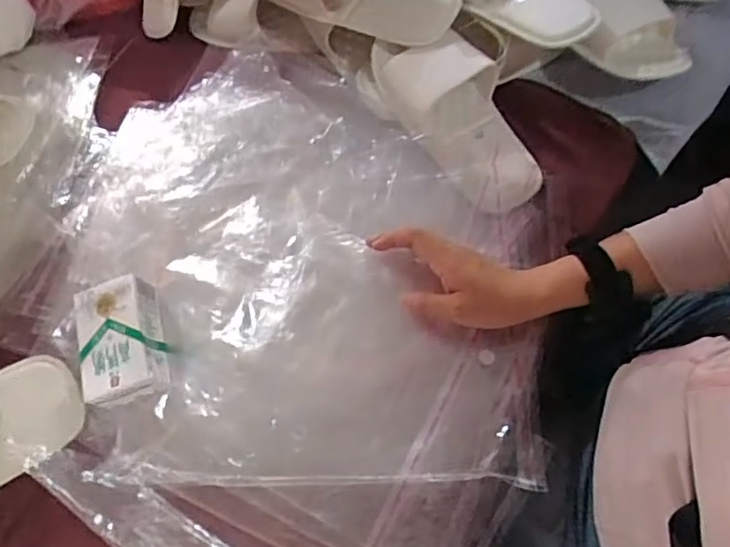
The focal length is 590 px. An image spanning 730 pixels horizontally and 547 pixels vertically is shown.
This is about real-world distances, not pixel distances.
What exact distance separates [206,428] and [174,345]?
0.094 meters

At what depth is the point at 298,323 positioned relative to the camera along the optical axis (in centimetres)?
53.8

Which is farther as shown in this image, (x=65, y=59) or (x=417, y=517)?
(x=65, y=59)

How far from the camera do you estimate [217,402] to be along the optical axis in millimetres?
515

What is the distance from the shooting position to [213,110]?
2.061ft

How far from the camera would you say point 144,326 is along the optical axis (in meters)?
0.539

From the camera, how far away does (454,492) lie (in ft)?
1.559

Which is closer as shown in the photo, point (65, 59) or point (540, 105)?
point (540, 105)

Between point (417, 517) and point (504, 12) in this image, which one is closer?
point (417, 517)

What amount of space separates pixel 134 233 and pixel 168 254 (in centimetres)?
4.3

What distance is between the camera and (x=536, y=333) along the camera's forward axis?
51.4 centimetres

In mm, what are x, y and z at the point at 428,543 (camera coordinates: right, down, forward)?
(50, 211, 465)

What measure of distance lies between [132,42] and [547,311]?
1.916 ft

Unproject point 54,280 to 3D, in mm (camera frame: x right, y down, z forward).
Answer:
(-316, 8, 603)

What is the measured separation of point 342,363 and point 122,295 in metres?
0.208

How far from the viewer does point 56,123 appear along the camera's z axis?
0.678 metres

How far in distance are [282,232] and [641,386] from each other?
13.32 inches

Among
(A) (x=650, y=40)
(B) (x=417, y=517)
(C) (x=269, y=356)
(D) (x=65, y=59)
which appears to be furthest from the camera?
(D) (x=65, y=59)

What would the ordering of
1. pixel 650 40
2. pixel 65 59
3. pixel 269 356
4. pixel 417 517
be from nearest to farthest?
pixel 417 517 → pixel 269 356 → pixel 650 40 → pixel 65 59

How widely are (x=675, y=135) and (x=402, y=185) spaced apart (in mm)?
276

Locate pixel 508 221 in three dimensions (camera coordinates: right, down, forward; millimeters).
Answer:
(135, -49, 558)

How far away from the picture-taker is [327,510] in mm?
472

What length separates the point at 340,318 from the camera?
54.2 cm
